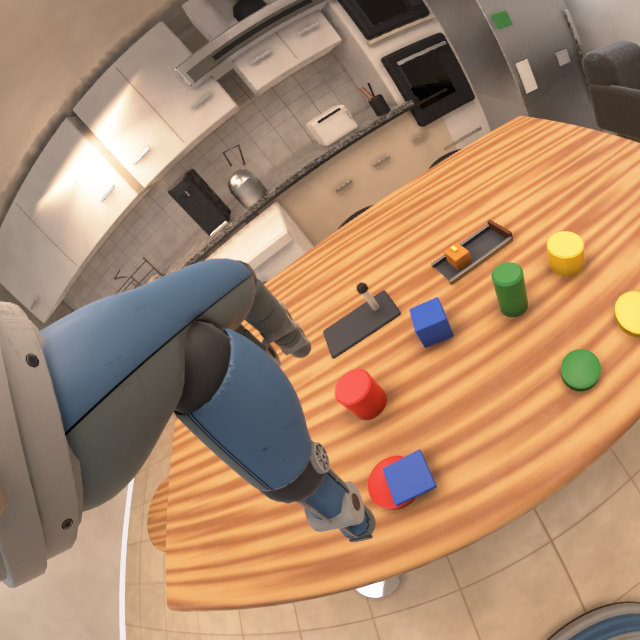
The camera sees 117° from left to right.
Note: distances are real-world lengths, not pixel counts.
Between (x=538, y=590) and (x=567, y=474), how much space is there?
3.259ft

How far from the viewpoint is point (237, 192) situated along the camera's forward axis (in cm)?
209.5

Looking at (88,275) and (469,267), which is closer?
(469,267)

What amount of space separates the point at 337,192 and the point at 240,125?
1.161 metres

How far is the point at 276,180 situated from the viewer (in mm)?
2306

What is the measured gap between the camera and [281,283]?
3.464 ft

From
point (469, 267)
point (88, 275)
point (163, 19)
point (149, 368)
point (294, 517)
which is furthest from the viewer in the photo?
point (88, 275)

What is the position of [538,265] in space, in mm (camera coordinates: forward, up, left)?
(499, 106, -425)

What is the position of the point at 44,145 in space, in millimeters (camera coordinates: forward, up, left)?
(1675, 1538, 2428)

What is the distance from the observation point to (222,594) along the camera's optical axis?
41.9 cm

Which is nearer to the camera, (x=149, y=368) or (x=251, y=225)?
(x=149, y=368)

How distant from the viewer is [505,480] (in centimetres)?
33.0

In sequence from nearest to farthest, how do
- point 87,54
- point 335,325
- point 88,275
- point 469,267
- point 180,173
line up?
point 469,267, point 335,325, point 87,54, point 180,173, point 88,275

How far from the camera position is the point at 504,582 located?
0.734m

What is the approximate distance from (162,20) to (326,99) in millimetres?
1662

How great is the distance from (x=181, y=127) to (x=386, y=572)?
2.606m

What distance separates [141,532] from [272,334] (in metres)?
2.975

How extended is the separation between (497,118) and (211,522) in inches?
124.81

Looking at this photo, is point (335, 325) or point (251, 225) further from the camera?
point (251, 225)

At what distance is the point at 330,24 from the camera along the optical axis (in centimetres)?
159.3

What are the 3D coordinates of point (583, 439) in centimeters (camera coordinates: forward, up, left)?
(29.0, -15.9, -35.1)

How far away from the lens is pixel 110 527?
204.5 cm

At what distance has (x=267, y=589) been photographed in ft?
1.290
